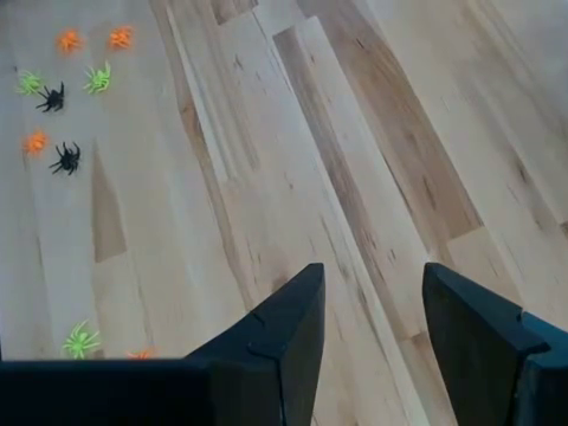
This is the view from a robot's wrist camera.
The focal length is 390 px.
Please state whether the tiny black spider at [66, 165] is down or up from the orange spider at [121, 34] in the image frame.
down
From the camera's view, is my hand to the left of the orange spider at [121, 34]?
nope
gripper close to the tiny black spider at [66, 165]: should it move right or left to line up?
left
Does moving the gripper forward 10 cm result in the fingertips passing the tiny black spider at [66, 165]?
nope
